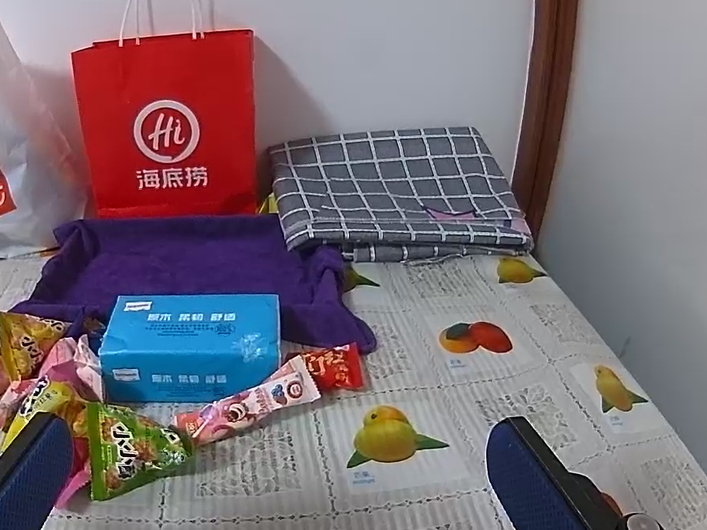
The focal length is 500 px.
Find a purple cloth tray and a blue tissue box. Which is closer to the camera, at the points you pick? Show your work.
Purple cloth tray: pixel (103, 261), depth ≈ 62.0 cm
Blue tissue box: pixel (166, 347), depth ≈ 39.9 cm
Depths: 39.9 < 62.0
Closer to the camera: blue tissue box
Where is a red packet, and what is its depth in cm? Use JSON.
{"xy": [335, 369], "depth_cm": 42.8}
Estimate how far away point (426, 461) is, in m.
0.36
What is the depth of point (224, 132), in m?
0.61
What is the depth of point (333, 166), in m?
0.71
